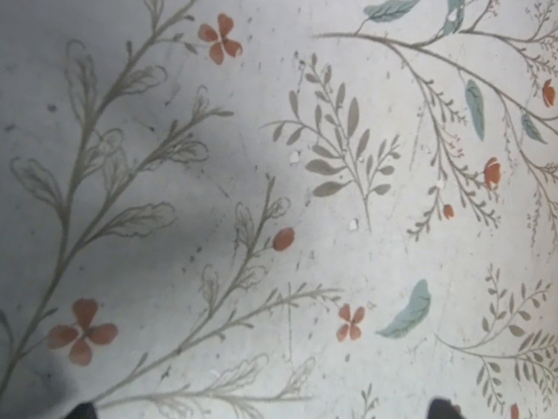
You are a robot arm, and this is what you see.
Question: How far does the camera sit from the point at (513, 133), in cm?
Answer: ~19.5 centimeters.

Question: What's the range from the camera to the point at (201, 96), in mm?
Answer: ~115 millimeters.

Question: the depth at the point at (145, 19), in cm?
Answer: ~10.5 centimeters.

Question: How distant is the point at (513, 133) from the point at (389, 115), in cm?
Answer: ~7.4 centimeters.

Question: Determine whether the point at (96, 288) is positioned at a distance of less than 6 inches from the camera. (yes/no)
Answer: Yes.

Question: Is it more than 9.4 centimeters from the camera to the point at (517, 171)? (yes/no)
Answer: Yes.

